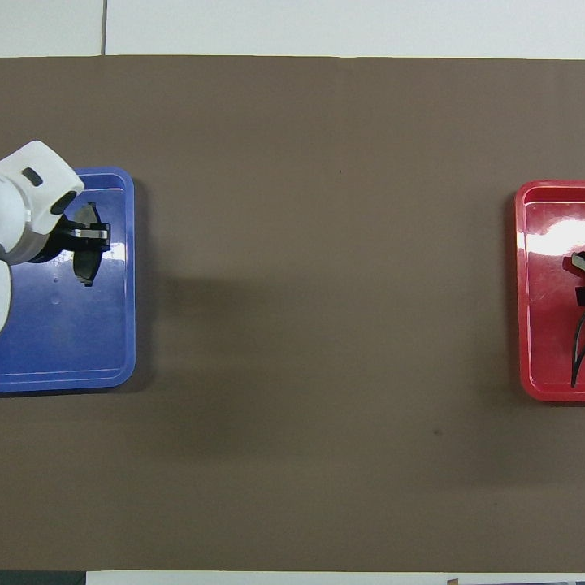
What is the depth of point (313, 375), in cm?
84.2
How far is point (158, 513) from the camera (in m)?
0.820
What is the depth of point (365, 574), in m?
0.812
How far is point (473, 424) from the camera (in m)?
0.839
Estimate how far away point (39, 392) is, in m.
0.833
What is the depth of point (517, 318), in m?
0.836
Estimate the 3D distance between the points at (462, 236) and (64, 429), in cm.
67.3
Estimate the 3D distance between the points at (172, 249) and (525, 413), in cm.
59.8
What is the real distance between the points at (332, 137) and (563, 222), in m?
0.388
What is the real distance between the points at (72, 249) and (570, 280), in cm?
69.4
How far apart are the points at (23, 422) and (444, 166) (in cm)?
75.8
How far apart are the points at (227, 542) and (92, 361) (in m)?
0.335
